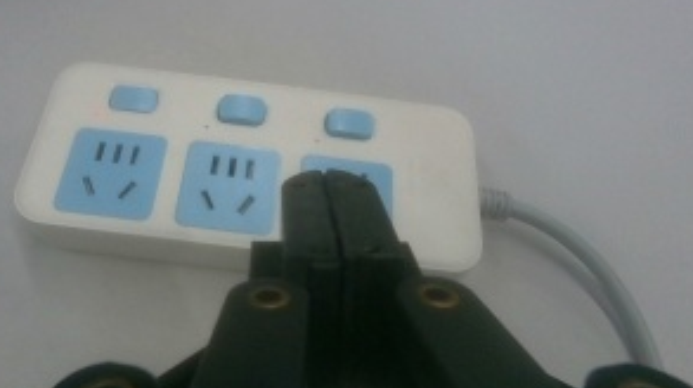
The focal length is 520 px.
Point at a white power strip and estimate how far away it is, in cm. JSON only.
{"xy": [166, 154], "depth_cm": 18.8}
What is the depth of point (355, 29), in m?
0.262
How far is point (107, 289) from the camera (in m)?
0.194
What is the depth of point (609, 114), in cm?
25.1
